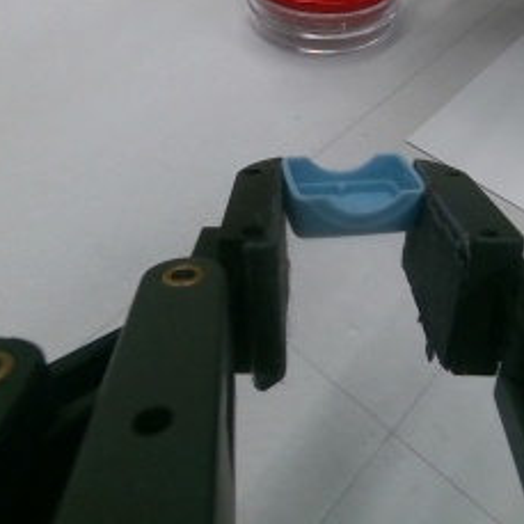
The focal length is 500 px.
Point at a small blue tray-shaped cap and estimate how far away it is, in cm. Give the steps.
Position in the image: (353, 191)
Endpoints: (288, 197), (425, 193)
Size in pixels = sqrt((425 - 288)^2 + (197 - 193)^2) = 137 px
Real size ≈ 2.8 cm
Distance = focal length * real size / size in pixels = 500 * 2.8 / 137 = 10.2 cm
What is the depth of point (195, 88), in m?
0.24
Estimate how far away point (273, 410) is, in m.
0.15
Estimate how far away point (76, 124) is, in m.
0.22
